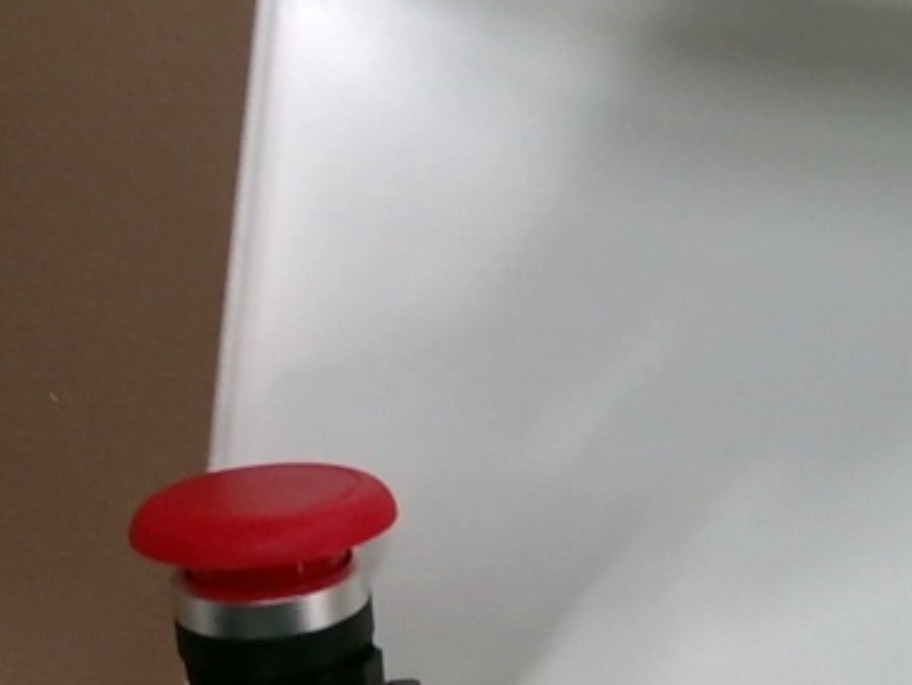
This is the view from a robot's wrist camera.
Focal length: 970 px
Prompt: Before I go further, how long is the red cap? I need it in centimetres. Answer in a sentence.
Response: It comes to about 4.0 cm.

